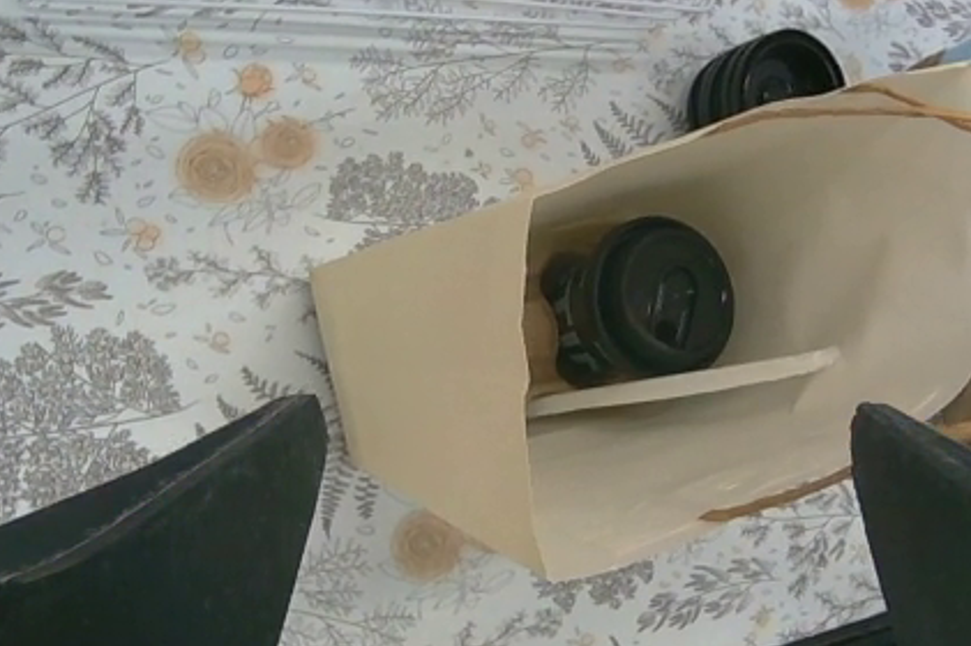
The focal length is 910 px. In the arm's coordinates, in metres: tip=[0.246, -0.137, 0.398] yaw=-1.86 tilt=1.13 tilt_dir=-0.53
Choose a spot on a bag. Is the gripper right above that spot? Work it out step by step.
Bag: at (849, 211)
Where the gripper would land: (269, 467)
Offset right in the picture: about 0.222 m
Offset up in the picture: about 0.116 m
Picture right, in the arm's axes = (cos(yaw), sin(yaw)) = (cos(-1.86), sin(-1.86)) = (-0.285, -0.958)
Picture up, in the arm's axes = (-sin(yaw), cos(yaw)) = (0.958, -0.285)
Move = offset right * picture right + offset up * picture up = 0.222 * (-0.285, -0.958) + 0.116 * (0.958, -0.285) = (0.048, -0.246) m
Goal = tip + move = (0.246, -0.137) + (0.048, -0.246) = (0.294, -0.383) m
Distance to move = sqrt(0.048^2 + (-0.246)^2) = 0.251 m
Lined up (within 0.02 m)? 0.251 >= 0.02, so no
